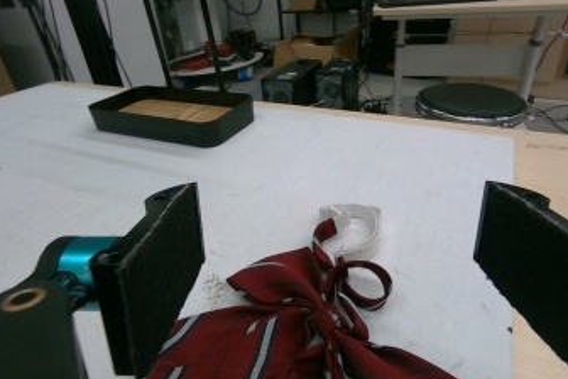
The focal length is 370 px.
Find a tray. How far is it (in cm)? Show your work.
Location: (144, 119)
Edge pixels: (90, 109), (250, 122)
Apparent span = sqrt((250 - 90)**2 + (122 - 109)**2) = 161 px
True span ~ 20.2 cm
Distance = focal length * true span / apparent span = 370 * 20.2 / 161 = 46.4 cm
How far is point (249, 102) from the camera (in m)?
0.441
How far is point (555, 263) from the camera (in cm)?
7.5
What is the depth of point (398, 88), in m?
1.859
